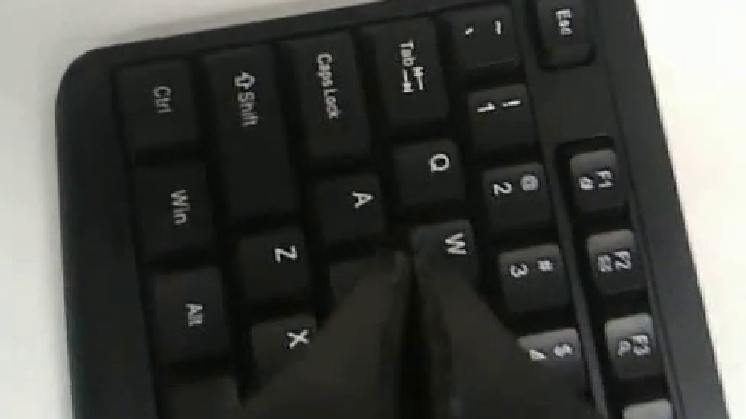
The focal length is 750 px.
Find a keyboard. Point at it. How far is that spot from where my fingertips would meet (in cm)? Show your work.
Where the fingertips would meet: at (411, 346), depth ≈ 12.0 cm
Keyboard: at (476, 123), depth ≈ 17.3 cm
Ahead = object depth − fingertip depth = 17.3 − 12.0 = 5.3 cm
Right of the fingertips ≈ 1.5 cm
Down from the fingertips ≈ -3.6 cm
Total distance = √(ahead² + right² + down²) = √(5.3² + 1.5² + (-3.6)²) = 6.6 cm
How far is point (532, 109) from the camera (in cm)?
17.5
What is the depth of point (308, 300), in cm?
16.8
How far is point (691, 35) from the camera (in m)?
0.200
